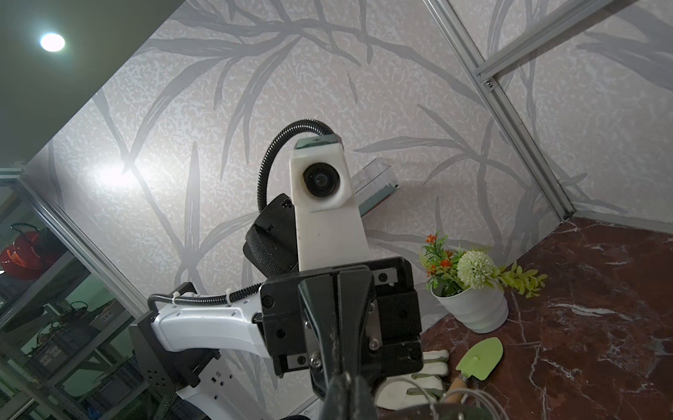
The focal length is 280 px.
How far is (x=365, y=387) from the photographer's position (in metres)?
0.080

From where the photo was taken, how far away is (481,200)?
739mm

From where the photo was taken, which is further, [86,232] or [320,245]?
[86,232]

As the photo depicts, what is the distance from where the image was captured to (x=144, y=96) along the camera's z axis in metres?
0.721

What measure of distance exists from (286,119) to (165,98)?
0.968 ft

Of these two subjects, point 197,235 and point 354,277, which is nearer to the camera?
point 354,277

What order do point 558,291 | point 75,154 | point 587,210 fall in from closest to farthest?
point 558,291 < point 587,210 < point 75,154

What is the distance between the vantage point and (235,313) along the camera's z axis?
331 millimetres

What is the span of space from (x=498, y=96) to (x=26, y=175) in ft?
3.896

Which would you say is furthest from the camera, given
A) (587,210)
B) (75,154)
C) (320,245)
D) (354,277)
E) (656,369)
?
(75,154)

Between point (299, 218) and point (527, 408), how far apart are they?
0.463m

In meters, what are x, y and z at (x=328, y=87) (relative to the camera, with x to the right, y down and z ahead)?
(-0.020, -0.279, 0.714)

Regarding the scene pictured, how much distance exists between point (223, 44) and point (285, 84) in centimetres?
16.7

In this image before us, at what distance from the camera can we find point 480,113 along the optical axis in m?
0.712

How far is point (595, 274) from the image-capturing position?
496mm

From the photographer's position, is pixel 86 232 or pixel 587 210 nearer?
pixel 587 210

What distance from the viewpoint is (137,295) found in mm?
770

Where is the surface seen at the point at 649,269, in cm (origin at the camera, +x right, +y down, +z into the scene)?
(50.7, 9.0, 43.7)

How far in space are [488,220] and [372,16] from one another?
55.7 centimetres

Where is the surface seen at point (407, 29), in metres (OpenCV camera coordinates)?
(0.170, -0.401, 0.694)

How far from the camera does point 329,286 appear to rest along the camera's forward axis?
0.160 meters

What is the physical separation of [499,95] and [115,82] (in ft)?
3.029

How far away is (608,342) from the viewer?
392mm
